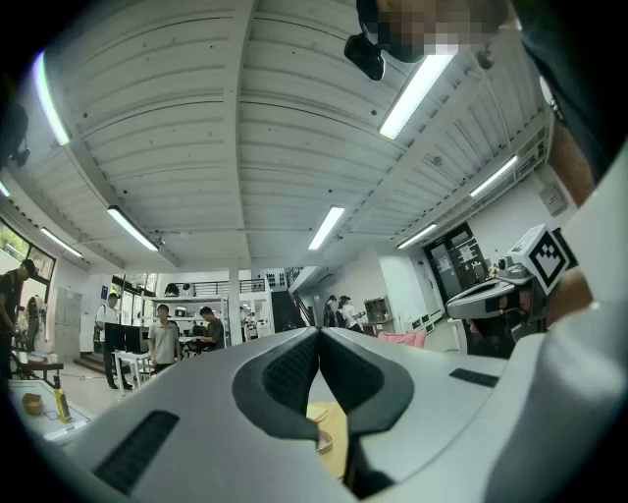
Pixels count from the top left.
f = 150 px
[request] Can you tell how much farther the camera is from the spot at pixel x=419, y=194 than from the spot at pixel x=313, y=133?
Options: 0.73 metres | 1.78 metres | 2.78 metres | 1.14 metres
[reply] 1.14 metres
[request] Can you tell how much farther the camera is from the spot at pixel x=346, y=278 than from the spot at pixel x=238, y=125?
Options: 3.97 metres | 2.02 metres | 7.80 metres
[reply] 3.97 metres
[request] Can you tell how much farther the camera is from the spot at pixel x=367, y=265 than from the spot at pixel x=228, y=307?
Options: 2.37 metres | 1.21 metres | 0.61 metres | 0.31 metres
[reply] 1.21 metres
